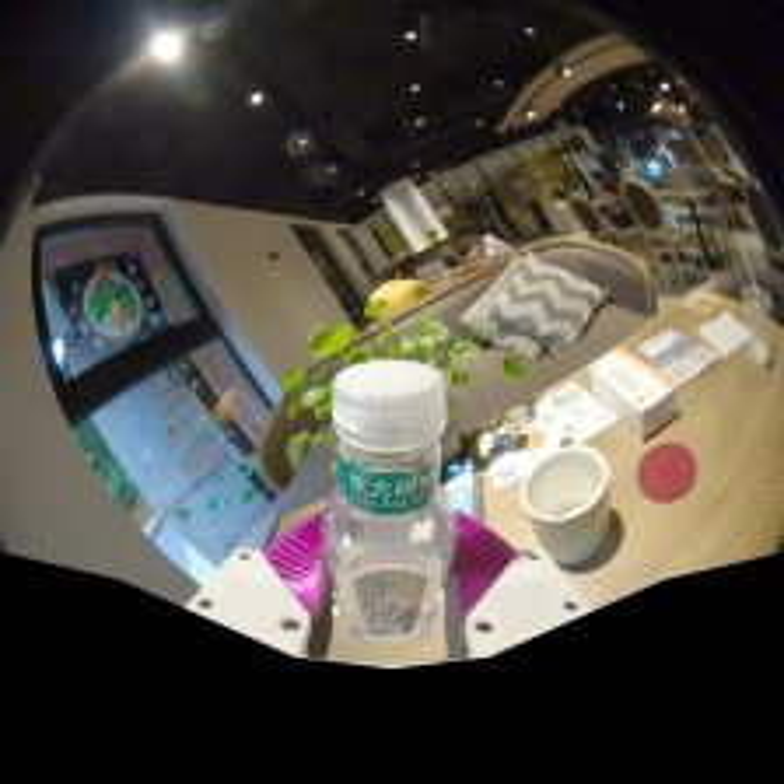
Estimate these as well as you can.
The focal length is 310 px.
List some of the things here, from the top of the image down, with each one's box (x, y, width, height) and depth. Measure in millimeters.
- wooden chair: [542, 203, 32, 35], 2872 mm
- gray sofa: [259, 238, 399, 280], 854 mm
- zigzag patterned pillow: [486, 259, 120, 95], 1031 mm
- yellow cushion: [368, 280, 62, 38], 2028 mm
- white tissue box: [588, 350, 91, 88], 308 mm
- wooden chair: [259, 399, 63, 91], 1316 mm
- white cup: [522, 448, 87, 116], 275 mm

